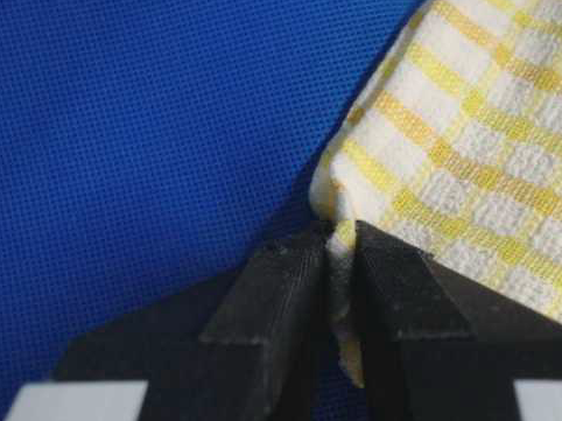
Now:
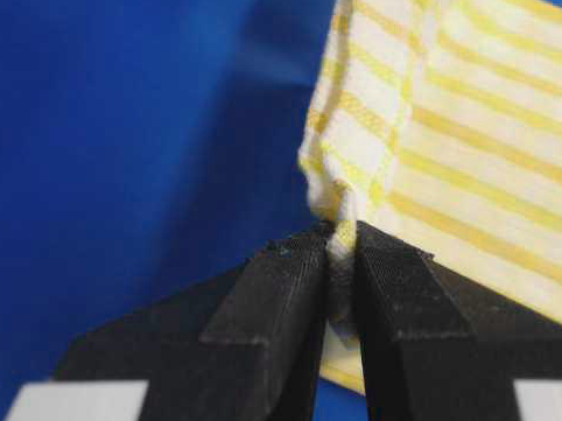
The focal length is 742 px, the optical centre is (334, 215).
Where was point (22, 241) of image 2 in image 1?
[163, 224]
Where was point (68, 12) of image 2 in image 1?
out of view
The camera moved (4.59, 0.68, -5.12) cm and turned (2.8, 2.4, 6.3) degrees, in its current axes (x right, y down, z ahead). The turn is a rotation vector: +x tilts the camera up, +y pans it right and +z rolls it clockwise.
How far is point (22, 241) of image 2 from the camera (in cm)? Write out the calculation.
In image 1: (163, 224)
Lens distortion: small
Corrected for the turn = (163, 224) rotated by (-2.8, -2.4, -6.3) degrees = (134, 281)
Shift in x = 134 - 22 = 112 px
Pixels from centre = 134 - 334 = -200 px
Depth = (focal length · move right - pixels from centre · move ahead) / shift = (742 · 4.59 - (-200) · (-5.12)) / 112 = (3405.78 - 1024) / 112 = 2381.78 / 112 = 21.3 cm
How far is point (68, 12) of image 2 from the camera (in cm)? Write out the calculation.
In image 1: out of view, so can't triangulate
Estimated depth ≈ 23.8 cm
